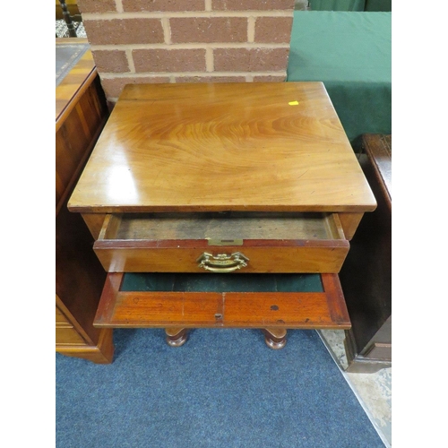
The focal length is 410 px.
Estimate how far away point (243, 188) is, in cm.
80.0
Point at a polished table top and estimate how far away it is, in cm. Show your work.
Pixel: (224, 152)
Edge pixels: (92, 152), (353, 152)
Apparent span = 353 - 92 = 261 px
Actual span: about 54.7 cm
Depth = focal length * actual span / apparent span = 410 * 54.7 / 261 = 85.9 cm
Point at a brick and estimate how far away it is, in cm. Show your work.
Pixel: (124, 31)
Edge pixels: (85, 30), (162, 31)
Apparent span = sqrt((162 - 85)^2 + (31 - 30)^2) = 77 px
Actual span: about 18.7 cm
Depth = focal length * actual span / apparent span = 410 * 18.7 / 77 = 99.6 cm
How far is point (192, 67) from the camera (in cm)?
107.6
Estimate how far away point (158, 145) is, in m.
0.89
